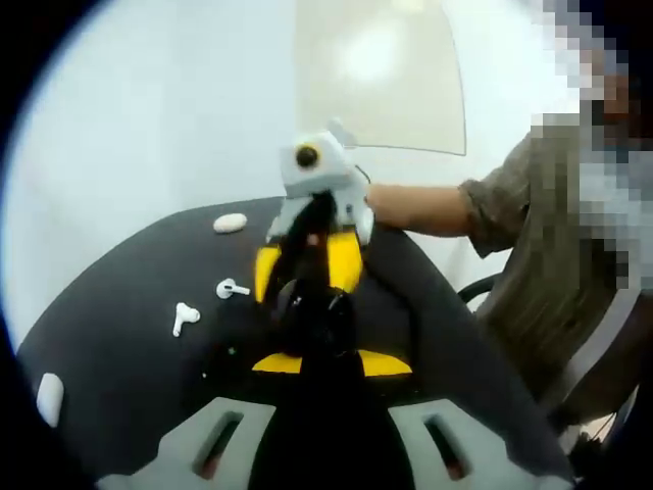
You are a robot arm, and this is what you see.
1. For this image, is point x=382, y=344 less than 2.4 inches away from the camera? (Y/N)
N
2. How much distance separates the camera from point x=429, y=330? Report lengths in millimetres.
Approx. 138 millimetres
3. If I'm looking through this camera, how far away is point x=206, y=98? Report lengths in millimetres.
Approx. 476 millimetres
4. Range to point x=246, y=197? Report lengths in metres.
Approx. 0.644 metres
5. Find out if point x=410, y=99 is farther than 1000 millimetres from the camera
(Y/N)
N
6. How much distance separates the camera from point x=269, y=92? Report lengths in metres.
Approx. 0.505 metres
